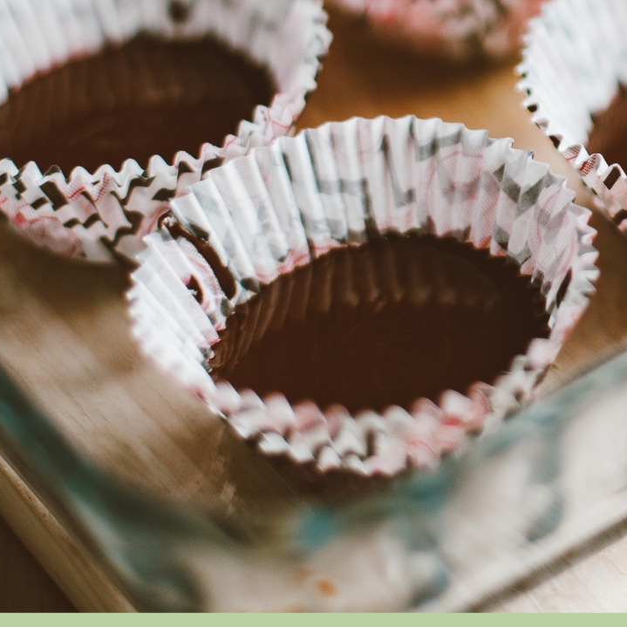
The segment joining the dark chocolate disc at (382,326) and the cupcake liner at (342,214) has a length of 0.8 in.
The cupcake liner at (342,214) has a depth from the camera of 13.0 in.
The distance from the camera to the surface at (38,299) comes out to 13.2 in.
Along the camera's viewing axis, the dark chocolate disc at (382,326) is 12.5 in out.
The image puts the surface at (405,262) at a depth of 12.8 in.
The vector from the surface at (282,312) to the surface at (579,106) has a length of 2.3 in.
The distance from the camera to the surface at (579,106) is 13.6 in.
